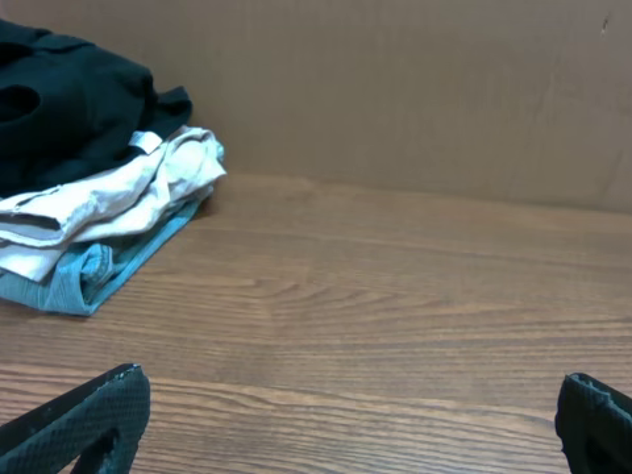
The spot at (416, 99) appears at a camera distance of 540 mm.
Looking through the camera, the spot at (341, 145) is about 586 mm away.
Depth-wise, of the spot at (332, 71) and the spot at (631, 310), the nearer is the spot at (631, 310).
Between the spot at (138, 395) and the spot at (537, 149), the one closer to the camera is the spot at (138, 395).
